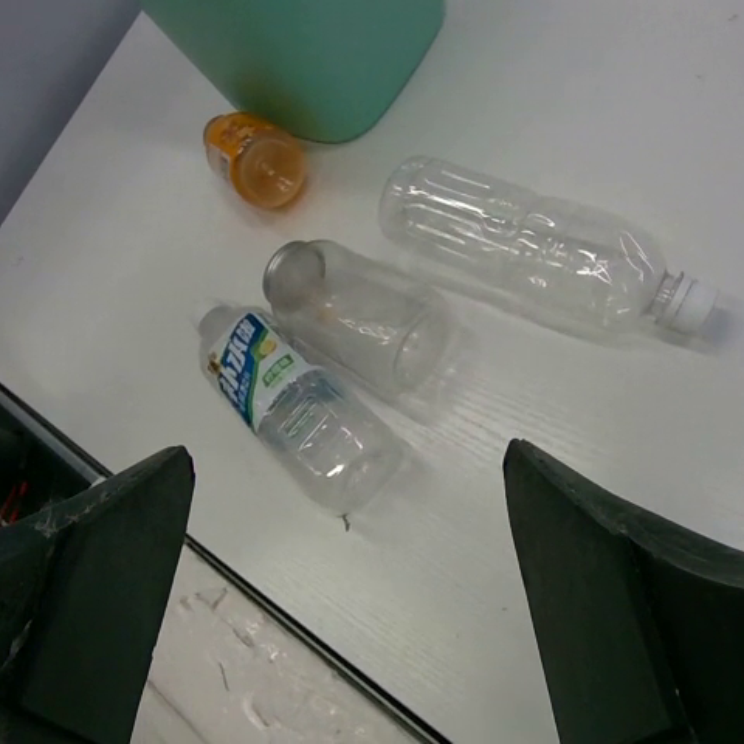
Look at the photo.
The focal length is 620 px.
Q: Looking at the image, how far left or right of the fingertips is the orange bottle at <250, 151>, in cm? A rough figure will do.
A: 8 cm to the left
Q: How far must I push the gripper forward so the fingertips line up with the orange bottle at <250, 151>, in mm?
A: 352 mm
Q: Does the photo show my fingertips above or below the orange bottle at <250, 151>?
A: below
